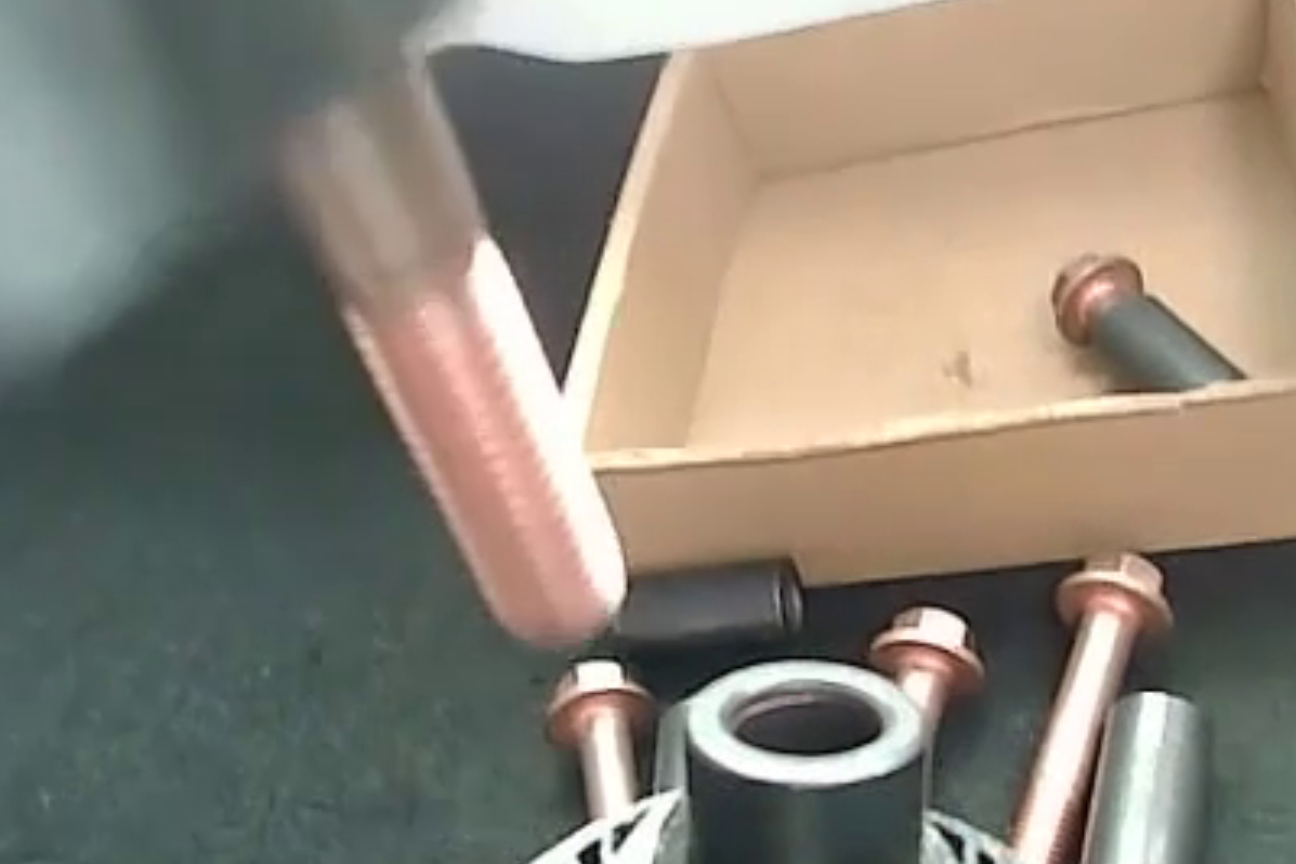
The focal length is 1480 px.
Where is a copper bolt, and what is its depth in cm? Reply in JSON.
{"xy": [924, 648], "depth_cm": 27.4}
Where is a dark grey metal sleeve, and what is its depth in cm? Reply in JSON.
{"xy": [836, 777], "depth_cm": 11.3}
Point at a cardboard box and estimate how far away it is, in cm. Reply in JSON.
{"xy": [823, 371], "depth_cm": 35.5}
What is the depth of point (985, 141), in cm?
38.6
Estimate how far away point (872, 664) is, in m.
0.286
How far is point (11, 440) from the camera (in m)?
0.427
